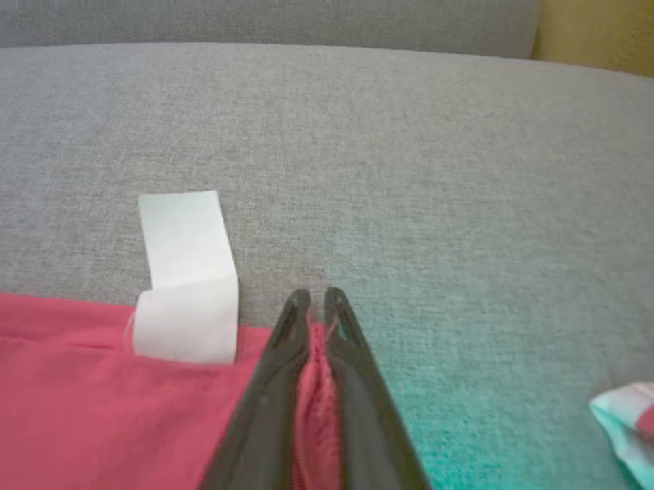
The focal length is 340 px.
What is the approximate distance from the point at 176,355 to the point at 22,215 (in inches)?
3.20

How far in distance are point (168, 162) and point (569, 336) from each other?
0.154 m

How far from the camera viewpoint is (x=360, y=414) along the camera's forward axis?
0.061m

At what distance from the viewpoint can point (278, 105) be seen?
15.7 cm

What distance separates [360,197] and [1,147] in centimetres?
14.6

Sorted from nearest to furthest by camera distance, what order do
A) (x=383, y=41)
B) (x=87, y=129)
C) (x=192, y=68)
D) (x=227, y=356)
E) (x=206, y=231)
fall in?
(x=227, y=356)
(x=206, y=231)
(x=87, y=129)
(x=192, y=68)
(x=383, y=41)

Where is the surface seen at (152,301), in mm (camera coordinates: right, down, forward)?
(-51, 16, 95)

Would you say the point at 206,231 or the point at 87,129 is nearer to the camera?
the point at 206,231

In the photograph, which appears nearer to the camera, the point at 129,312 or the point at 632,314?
the point at 129,312

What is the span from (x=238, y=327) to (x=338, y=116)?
0.348 feet

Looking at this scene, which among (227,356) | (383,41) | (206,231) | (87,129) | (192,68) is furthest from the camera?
(383,41)

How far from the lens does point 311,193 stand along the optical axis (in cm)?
12.7

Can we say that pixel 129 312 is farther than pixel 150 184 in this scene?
No

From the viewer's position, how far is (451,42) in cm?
32.9

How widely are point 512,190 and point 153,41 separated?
317 mm

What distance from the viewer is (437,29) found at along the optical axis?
32.1 centimetres

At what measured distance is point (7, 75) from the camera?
6.36 inches

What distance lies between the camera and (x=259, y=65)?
0.182 m

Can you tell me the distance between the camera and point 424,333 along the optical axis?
10.2 centimetres

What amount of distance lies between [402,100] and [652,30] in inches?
10.97

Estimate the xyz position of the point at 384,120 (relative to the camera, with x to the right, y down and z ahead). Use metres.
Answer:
(0.026, -0.056, 0.156)

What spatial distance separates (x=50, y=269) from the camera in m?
0.100

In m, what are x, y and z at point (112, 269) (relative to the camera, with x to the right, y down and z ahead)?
(-0.068, 0.008, 0.102)
